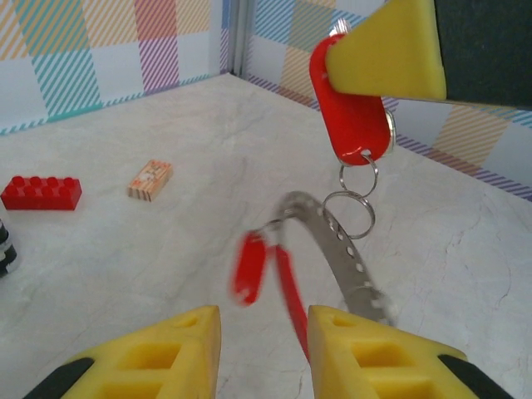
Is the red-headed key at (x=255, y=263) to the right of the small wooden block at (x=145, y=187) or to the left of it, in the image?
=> right
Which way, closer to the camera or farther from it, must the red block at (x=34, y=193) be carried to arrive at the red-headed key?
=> closer
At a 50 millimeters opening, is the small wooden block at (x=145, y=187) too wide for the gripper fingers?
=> No
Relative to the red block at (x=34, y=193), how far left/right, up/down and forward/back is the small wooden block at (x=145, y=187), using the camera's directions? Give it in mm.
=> 99 to the right, 7 up and 38 forward
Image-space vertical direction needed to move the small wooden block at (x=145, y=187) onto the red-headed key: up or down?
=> down
